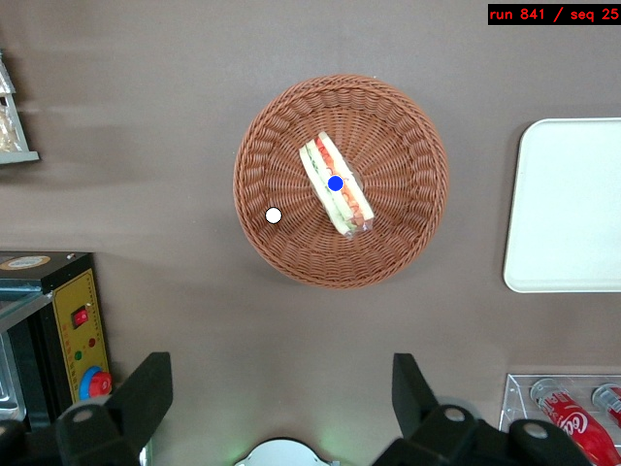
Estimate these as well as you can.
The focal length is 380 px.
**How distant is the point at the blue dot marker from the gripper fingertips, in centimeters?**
33.7 cm

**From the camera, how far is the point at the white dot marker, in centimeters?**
57.1 cm

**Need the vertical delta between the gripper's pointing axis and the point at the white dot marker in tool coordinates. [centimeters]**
up by 1.9 cm

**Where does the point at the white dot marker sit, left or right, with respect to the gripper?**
left

